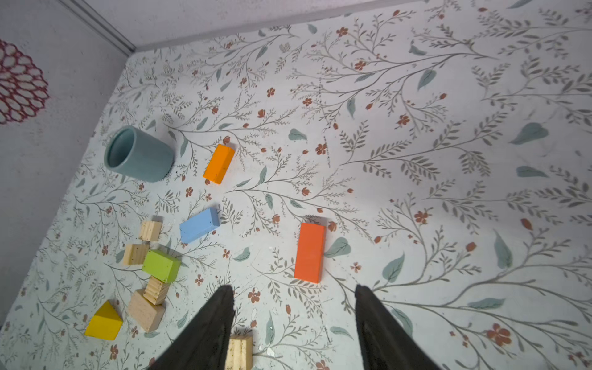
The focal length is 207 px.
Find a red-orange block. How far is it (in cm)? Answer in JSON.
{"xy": [309, 252], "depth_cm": 24.0}
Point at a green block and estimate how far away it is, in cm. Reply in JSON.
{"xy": [161, 266], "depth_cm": 31.3}
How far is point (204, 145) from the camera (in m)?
0.375
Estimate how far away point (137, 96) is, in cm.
50.7
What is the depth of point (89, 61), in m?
0.566
